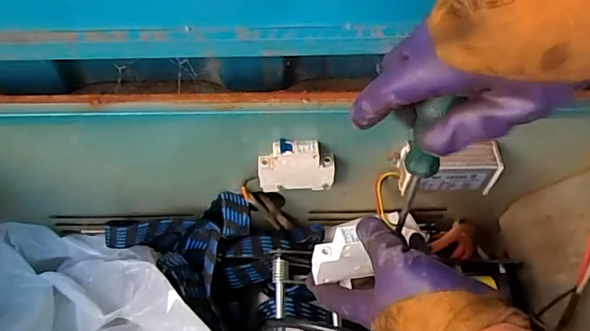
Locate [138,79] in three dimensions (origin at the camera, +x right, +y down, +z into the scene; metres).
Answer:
(-0.154, -0.085, 0.489)

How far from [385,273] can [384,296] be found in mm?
17

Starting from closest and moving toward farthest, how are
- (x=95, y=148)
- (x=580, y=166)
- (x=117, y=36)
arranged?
(x=117, y=36) < (x=95, y=148) < (x=580, y=166)

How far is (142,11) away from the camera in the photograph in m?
0.39

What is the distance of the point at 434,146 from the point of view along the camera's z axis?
30.8 cm

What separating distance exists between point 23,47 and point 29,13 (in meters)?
0.03

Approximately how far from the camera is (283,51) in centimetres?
41.4

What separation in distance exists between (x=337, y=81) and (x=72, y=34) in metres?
0.24

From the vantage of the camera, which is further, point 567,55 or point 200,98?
point 200,98

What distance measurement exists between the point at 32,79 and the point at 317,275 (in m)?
0.33

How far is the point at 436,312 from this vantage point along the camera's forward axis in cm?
33.4

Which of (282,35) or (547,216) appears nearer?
(282,35)

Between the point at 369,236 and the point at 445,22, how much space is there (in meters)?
0.18

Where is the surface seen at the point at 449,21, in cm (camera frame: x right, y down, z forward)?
(8.4, -7.8, 27.1)

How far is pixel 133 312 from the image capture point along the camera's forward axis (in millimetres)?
513

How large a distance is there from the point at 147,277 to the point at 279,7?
0.32 meters

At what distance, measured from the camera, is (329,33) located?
0.41 metres

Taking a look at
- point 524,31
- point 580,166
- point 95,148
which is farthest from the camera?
point 580,166

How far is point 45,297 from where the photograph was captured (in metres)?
0.56

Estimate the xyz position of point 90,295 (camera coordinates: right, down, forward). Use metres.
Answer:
(-0.238, 0.151, 0.577)

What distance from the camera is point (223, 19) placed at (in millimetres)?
403

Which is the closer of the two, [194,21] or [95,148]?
[194,21]

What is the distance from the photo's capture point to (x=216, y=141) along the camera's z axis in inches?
19.55
